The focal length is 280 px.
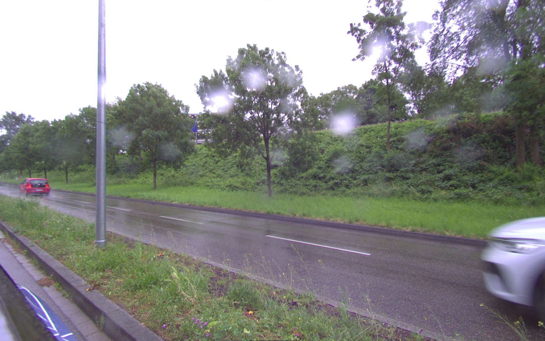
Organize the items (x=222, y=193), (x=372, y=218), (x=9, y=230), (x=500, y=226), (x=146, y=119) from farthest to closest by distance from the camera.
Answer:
1. (x=146, y=119)
2. (x=222, y=193)
3. (x=372, y=218)
4. (x=500, y=226)
5. (x=9, y=230)

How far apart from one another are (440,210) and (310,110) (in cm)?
857

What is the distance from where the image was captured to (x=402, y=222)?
29.6 ft

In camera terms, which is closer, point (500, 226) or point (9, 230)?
point (9, 230)

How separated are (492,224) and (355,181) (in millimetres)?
9841

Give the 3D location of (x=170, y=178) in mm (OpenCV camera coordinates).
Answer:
(-11360, 953, 32896)

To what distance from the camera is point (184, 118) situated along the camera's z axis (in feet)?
87.6

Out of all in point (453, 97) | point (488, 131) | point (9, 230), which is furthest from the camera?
point (488, 131)

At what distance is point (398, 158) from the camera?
59.5 feet

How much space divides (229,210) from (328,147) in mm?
12593

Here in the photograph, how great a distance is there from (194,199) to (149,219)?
691 cm

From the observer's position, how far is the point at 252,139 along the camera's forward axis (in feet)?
55.2

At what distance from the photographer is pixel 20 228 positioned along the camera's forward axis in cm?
695

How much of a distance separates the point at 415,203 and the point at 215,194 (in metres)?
13.6

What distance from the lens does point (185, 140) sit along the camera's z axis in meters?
25.3

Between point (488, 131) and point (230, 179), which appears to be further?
point (230, 179)

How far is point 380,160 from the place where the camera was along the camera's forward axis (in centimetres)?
1996

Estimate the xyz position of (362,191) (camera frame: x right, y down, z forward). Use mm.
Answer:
(5459, 1254, 16442)

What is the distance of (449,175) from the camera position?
1536cm

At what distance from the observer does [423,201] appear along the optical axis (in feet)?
45.9

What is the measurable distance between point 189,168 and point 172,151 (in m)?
10.7

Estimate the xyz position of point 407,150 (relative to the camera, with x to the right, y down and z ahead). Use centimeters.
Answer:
(962, -127, 1953)

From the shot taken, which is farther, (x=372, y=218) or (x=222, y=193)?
(x=222, y=193)
